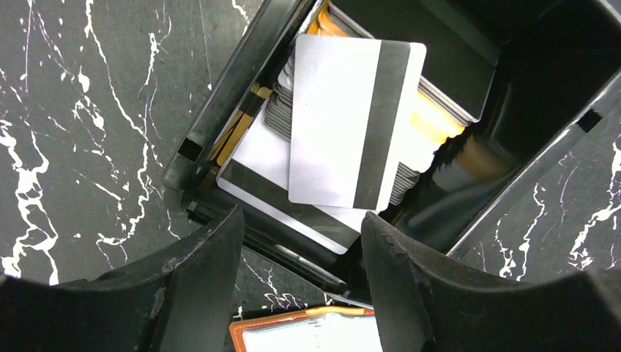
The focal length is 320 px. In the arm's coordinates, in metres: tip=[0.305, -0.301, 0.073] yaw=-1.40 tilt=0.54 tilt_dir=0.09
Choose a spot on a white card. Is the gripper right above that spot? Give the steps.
White card: at (357, 72)
Spot straight below the gripper: (298, 200)
Gap right in the image ≈ 0.026 m
Gap up in the image ≈ 0.063 m
Image right, in the arm's axes = (cos(yaw), sin(yaw)) = (cos(-1.40), sin(-1.40)) = (0.170, -0.985)
Image up, in the arm's axes = (-sin(yaw), cos(yaw)) = (0.985, 0.170)
Move = gap right × image right + gap up × image up = 0.026 × (0.170, -0.985) + 0.063 × (0.985, 0.170) = (0.066, -0.015) m
Target = tip + move = (0.305, -0.301) + (0.066, -0.015) = (0.371, -0.316) m
Distance to move = √(0.066² + (-0.015)²) = 0.068 m
Lined up (within 0.02 m)? 0.068 ≥ 0.02, so no
